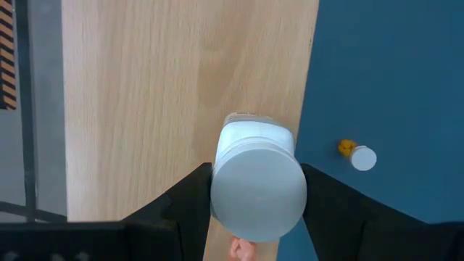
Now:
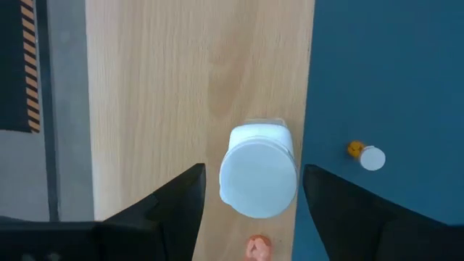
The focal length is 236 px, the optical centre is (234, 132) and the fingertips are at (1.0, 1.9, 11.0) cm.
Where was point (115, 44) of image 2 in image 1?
[95, 17]
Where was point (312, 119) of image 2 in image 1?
[305, 113]
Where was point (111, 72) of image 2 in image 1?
[89, 49]
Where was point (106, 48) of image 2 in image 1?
[84, 21]
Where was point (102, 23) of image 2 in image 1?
out of view
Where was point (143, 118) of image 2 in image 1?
[125, 103]
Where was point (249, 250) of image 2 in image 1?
[233, 250]
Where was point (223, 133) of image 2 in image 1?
[212, 122]
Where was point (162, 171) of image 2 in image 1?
[144, 162]
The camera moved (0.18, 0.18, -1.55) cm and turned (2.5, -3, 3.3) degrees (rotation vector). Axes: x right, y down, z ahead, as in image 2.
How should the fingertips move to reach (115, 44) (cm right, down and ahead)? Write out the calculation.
Match in image 1: (95, 17)
Lens distortion: small
Corrected for the turn = (95, 17) rotated by (-2.5, 3, -3.3) degrees = (108, 40)
Disparity in x = 108 - 115 = -7 px, too small to triangulate
Estimated depth ≈ 20.6 cm
Right of the camera ≈ -10.5 cm
Down from the camera ≈ -7.8 cm
Offset = (right, down, depth) - fingertips = (-10.5, -7.8, 20.6) - (1.0, 1.9, 11.0) = (-11.5, -9.7, 9.6) cm
Would closing now pinch that exact spot? no
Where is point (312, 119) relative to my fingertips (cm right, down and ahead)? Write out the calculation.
Match in image 1: (305, 113)
Lens distortion: small
Corrected for the turn = (305, 113) rotated by (-2.5, 3, -3.3) degrees = (318, 119)
Disparity in x = 318 - 312 = 6 px, too small to triangulate
Estimated depth ≈ 32.8 cm
Right of the camera = (x - centre x) * depth / focal length = (312 - 234) * 32.8 / 236 = 10.8 cm
Down from the camera = (y - centre y) * depth / focal length = (119 - 132) * 32.8 / 236 = -1.8 cm
Offset = (right, down, depth) - fingertips = (10.8, -1.8, 32.8) - (1.0, 1.9, 11.0) = (9.8, -3.7, 21.8) cm
Would closing now pinch that exact spot? no
